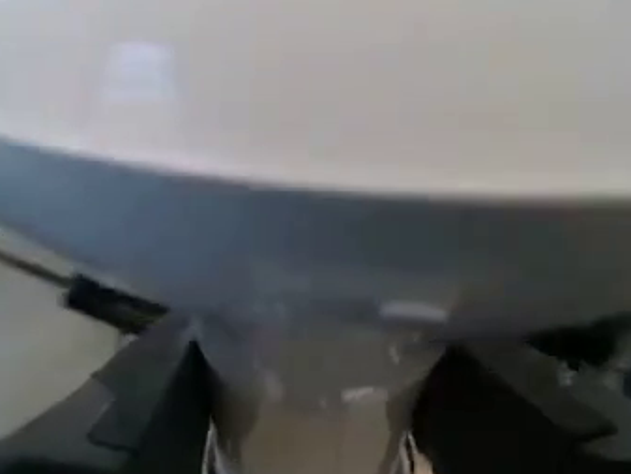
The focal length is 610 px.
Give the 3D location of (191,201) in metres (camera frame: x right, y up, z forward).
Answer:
(-0.010, 0.003, 0.049)

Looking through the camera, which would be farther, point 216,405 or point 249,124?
point 216,405

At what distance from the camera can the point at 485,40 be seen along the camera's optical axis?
49 millimetres

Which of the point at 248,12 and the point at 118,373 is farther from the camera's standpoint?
the point at 118,373

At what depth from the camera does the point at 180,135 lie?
48 mm

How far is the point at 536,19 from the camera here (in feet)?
0.162

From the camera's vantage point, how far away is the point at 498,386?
7.5cm

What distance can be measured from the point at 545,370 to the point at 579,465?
0.74 inches

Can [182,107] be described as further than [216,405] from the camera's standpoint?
No

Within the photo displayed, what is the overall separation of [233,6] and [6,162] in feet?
0.078

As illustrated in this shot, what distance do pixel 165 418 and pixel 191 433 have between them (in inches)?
0.63

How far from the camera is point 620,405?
0.070m

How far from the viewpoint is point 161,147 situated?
0.048 m

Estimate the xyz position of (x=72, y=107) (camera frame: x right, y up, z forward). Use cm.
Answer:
(-2.0, 1.1, 4.9)

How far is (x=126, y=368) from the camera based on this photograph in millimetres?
74

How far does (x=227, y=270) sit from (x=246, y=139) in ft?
0.043

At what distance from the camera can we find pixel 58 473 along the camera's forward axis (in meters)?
0.043

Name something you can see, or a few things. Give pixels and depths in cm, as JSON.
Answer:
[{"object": "globe", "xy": [326, 60], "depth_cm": 4.8}]
